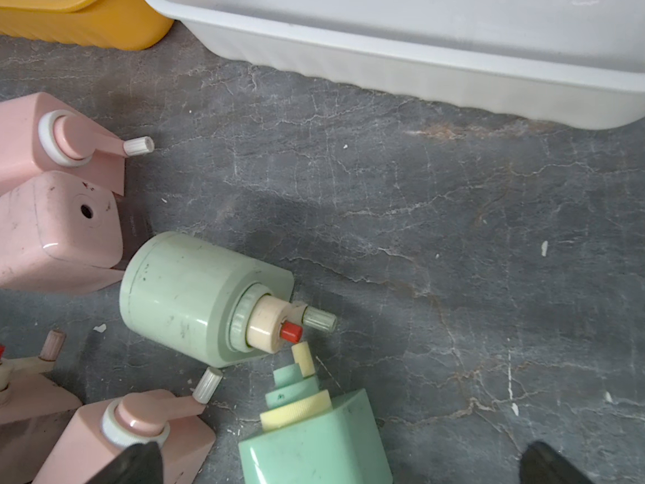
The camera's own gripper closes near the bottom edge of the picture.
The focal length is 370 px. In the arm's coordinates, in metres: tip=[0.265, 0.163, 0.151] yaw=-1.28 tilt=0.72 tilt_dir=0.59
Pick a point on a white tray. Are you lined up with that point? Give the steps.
White tray: at (484, 13)
Where the gripper would land if lowered vertically: (398, 390)
Gap right in the picture: about 0.067 m
Gap up in the picture: about 0.234 m
Picture right, in the arm's axes = (cos(yaw), sin(yaw)) = (cos(-1.28), sin(-1.28)) = (0.287, -0.958)
Picture up, in the arm's axes = (-sin(yaw), cos(yaw)) = (0.958, 0.287)
Move = gap right * picture right + gap up * picture up = 0.067 * (0.287, -0.958) + 0.234 * (0.958, 0.287) = (0.243, 0.003) m
Target = tip + move = (0.265, 0.163) + (0.243, 0.003) = (0.508, 0.166) m
Distance to move = sqrt(0.243^2 + 0.003^2) = 0.243 m
Lined up (within 0.02 m)? 0.243 >= 0.02, so no
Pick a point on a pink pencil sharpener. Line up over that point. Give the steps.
Pink pencil sharpener: at (29, 135)
Where the gripper would land if lowered vertically: (398, 390)
Gap right in the picture: about -0.219 m
Gap up in the picture: about 0.144 m
Picture right, in the arm's axes = (cos(yaw), sin(yaw)) = (cos(-1.28), sin(-1.28)) = (0.287, -0.958)
Picture up, in the arm's axes = (-sin(yaw), cos(yaw)) = (0.958, 0.287)
Move = gap right * picture right + gap up * picture up = -0.219 * (0.287, -0.958) + 0.144 * (0.958, 0.287) = (0.075, 0.251) m
Target = tip + move = (0.265, 0.163) + (0.075, 0.251) = (0.340, 0.414) m
Distance to move = sqrt(0.075^2 + 0.251^2) = 0.262 m
Lined up before the move (within 0.02 m)? 0.262 >= 0.02, so no
